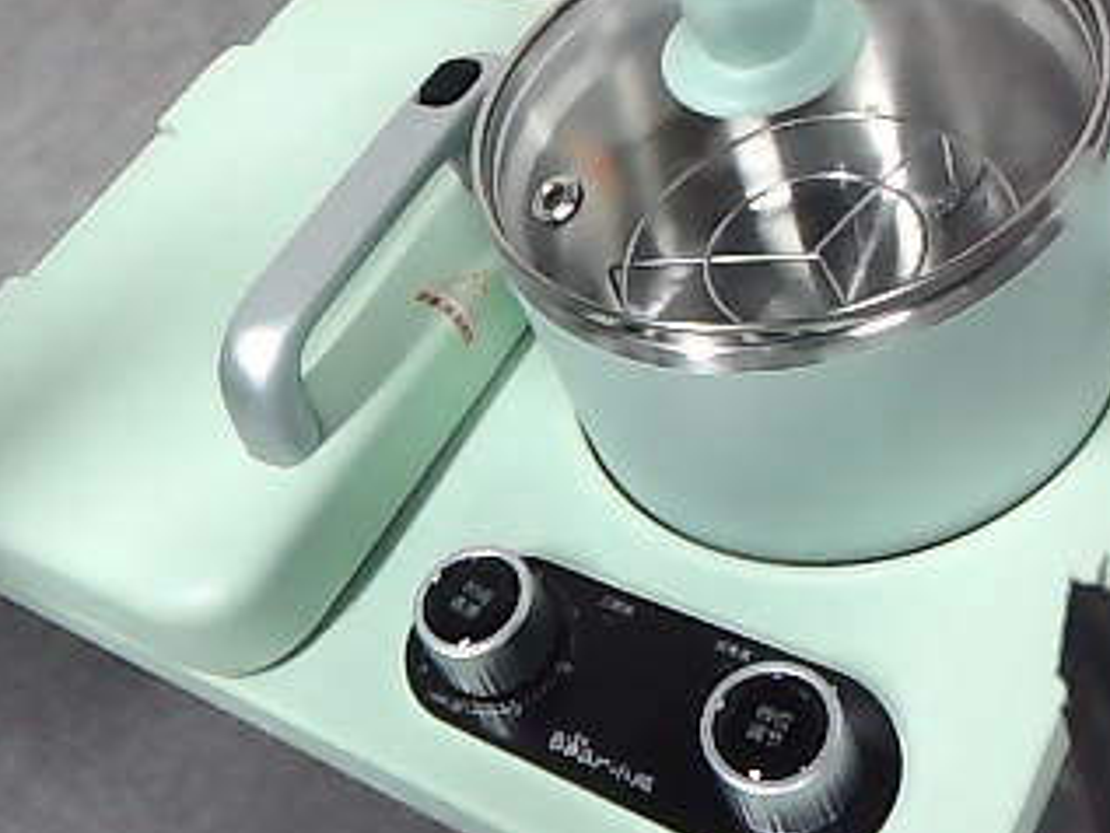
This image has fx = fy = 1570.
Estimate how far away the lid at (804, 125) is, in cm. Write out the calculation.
Actual span ≈ 15.1 cm
Endpoints: (495, 223), (1103, 31)
Span in the image = √((1103 − 495)² + (223 − 31)²) = 638 px
Distance = focal length × actual span ÷ span in the image = 1570 × 15.1 ÷ 638 = 37.2 cm
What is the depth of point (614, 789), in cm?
37.4
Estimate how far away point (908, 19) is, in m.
0.408
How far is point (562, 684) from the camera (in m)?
0.395
